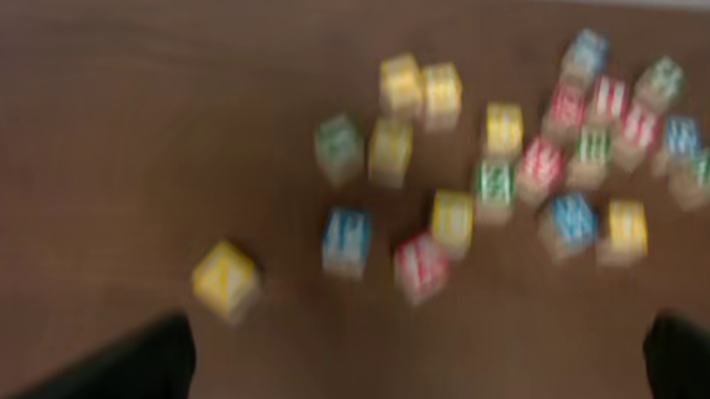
If the end effector travels 10 centimetres straight along where it's pointed, does it stop short of the block at (x=225, y=277)? True or false? Answer: True
From the jaws, how far left or right is the block at (x=225, y=277) in cm? No need to be exact. Write numbers in words. Answer: Left thirteen centimetres
Is the yellow cube at (x=402, y=79) left or right of the robot hand? Answer: Left
